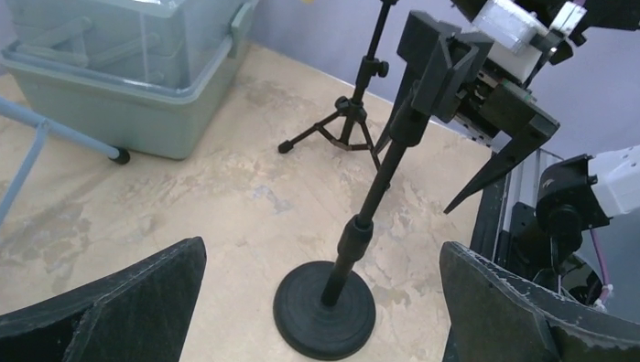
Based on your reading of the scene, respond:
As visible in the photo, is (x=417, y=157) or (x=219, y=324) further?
(x=417, y=157)

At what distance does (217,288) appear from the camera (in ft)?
1.376

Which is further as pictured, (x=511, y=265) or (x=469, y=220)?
(x=469, y=220)

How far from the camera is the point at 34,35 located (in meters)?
0.431

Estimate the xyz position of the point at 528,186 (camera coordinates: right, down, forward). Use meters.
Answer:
(0.357, 0.009, 0.654)

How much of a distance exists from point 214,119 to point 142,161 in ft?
0.439

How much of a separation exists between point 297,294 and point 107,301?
13.34 inches

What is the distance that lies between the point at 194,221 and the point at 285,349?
0.186 meters

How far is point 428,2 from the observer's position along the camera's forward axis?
68.1 centimetres

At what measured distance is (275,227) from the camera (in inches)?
19.36

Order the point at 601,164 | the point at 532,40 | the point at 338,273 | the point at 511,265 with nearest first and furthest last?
the point at 532,40 < the point at 338,273 < the point at 601,164 < the point at 511,265

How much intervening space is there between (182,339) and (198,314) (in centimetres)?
28.6

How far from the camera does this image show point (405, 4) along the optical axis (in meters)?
0.700

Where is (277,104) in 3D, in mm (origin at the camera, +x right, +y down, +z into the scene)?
(-71, -130, 676)

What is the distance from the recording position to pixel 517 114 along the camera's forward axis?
13.00 inches

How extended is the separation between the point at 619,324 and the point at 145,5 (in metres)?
0.449

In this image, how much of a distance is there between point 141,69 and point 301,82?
13.85 inches

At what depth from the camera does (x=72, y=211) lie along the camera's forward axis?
17.81 inches

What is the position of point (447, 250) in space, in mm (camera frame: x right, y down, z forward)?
(46, 25, 140)

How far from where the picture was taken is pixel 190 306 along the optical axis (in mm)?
138

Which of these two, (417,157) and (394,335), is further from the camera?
(417,157)

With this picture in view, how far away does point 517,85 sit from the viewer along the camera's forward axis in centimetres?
32.8

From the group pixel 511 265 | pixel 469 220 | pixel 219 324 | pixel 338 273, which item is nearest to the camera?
pixel 338 273
